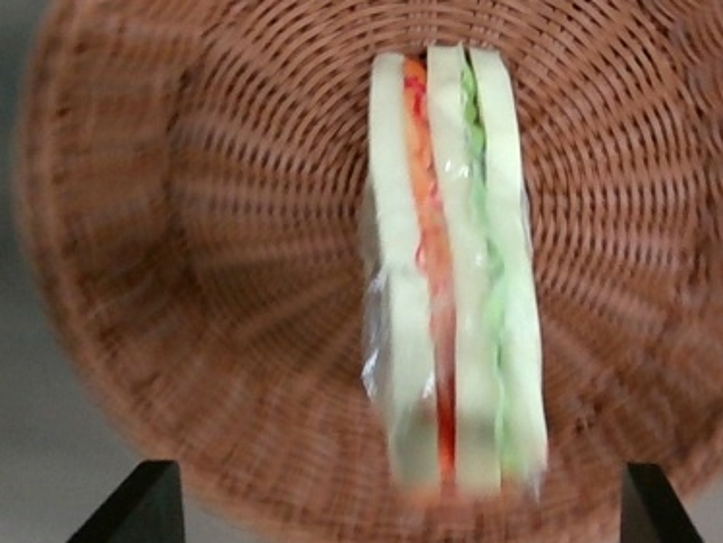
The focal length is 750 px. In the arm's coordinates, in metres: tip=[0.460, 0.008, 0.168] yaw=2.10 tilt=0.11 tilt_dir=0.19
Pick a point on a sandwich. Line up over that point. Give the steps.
Sandwich: pixel (455, 275)
Where the gripper would land: (426, 365)
Error right in the picture ≈ 0.008 m
Error up in the picture ≈ 0.022 m
Picture right, in the arm's axes = (cos(yaw), sin(yaw)) = (cos(2.10), sin(2.10)) = (-0.505, 0.863)
Picture up, in the arm's axes = (-sin(yaw), cos(yaw)) = (-0.863, -0.505)
Move = error right × picture right + error up × picture up = 0.008 × (-0.505, 0.863) + 0.022 × (-0.863, -0.505) = (-0.023, -0.004) m
Goal = tip + move = (0.460, 0.008) + (-0.023, -0.004) = (0.437, 0.004) m
Distance to move = √((-0.023)² + (-0.004)²) = 0.023 m
Lined up already (within 0.02 m)? 0.023 ≥ 0.02, so no
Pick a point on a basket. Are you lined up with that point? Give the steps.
Basket: pixel (188, 51)
Where the gripper would land: (426, 365)
Error right in the picture ≈ -0.097 m
Error up in the picture ≈ 0.087 m
Picture right, in the arm's axes = (cos(yaw), sin(yaw)) = (cos(2.10), sin(2.10)) = (-0.505, 0.863)
Picture up, in the arm's axes = (-sin(yaw), cos(yaw)) = (-0.863, -0.505)
Move = error right × picture right + error up × picture up = -0.097 × (-0.505, 0.863) + 0.087 × (-0.863, -0.505) = (-0.026, -0.128) m
Goal = tip + move = (0.460, 0.008) + (-0.026, -0.128) = (0.434, -0.120) m
Distance to move = √((-0.026)² + (-0.128)²) = 0.131 m
Lined up (within 0.02 m)? 0.131 ≥ 0.02, so no
